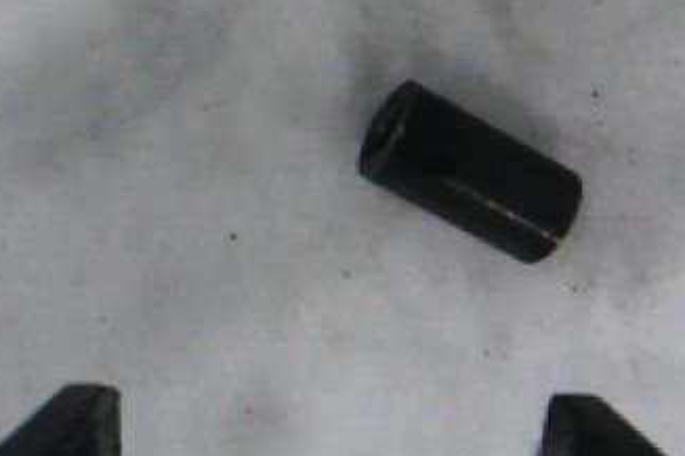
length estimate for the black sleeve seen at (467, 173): 3.5 centimetres
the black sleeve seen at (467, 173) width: 1.7 centimetres
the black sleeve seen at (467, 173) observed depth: 16.0 centimetres
